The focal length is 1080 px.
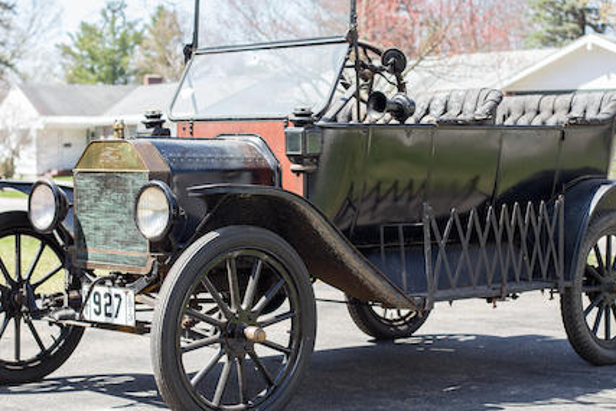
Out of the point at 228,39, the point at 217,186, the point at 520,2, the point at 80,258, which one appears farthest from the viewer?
the point at 520,2

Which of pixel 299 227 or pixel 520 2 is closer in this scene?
pixel 299 227

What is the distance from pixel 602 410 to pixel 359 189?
176cm

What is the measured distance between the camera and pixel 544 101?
7.72 m

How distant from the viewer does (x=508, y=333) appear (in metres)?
8.32

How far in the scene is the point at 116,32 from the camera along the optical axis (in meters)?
68.9

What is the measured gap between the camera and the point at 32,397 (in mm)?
6056

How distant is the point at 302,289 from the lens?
5400 mm

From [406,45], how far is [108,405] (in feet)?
79.6

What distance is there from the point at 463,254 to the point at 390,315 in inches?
87.4

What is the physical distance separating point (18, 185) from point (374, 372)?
2502 millimetres

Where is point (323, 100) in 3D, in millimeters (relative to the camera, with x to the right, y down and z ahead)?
(90, -594, 6087)

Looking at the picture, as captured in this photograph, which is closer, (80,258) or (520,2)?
(80,258)

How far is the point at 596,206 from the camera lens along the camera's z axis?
22.9 feet

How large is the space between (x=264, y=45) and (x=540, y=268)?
2.27 meters

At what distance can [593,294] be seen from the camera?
7.22m

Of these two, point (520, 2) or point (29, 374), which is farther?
point (520, 2)

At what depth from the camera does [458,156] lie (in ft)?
21.3

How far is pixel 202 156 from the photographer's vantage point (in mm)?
5657

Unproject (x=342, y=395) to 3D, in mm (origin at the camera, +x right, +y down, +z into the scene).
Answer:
(197, 1081, 6133)

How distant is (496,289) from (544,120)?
1.64 metres

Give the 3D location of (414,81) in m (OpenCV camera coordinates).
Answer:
(3.31, -3.85, 33.44)

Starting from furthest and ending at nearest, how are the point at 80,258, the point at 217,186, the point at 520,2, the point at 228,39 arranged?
the point at 520,2 → the point at 228,39 → the point at 80,258 → the point at 217,186
